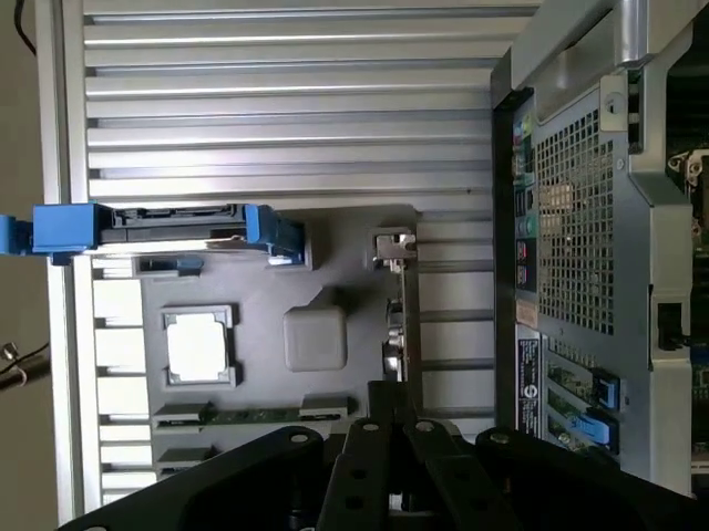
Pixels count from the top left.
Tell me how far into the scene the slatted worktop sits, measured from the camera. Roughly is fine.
roughly 0.35 m

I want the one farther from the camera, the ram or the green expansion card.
the ram

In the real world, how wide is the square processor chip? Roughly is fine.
roughly 0.04 m

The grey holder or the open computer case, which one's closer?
the open computer case

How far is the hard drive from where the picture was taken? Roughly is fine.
roughly 0.19 m

